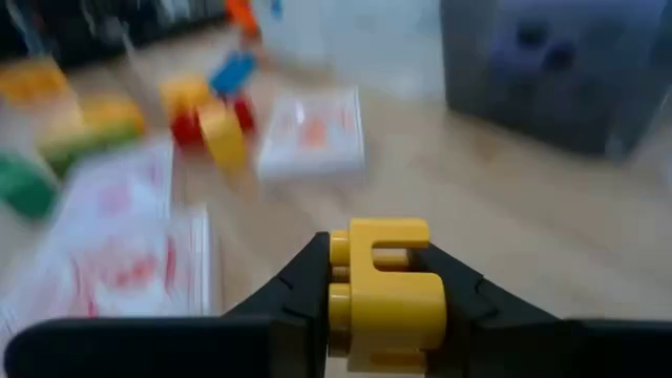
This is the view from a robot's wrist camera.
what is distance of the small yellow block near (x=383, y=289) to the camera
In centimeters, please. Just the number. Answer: 7.0
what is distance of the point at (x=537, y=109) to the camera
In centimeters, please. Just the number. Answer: 19.9
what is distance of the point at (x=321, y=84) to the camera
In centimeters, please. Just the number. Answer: 34.0
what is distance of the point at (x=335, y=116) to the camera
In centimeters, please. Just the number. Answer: 24.3
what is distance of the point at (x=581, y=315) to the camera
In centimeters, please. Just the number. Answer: 13.0
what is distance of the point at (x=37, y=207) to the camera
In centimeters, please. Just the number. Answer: 21.4
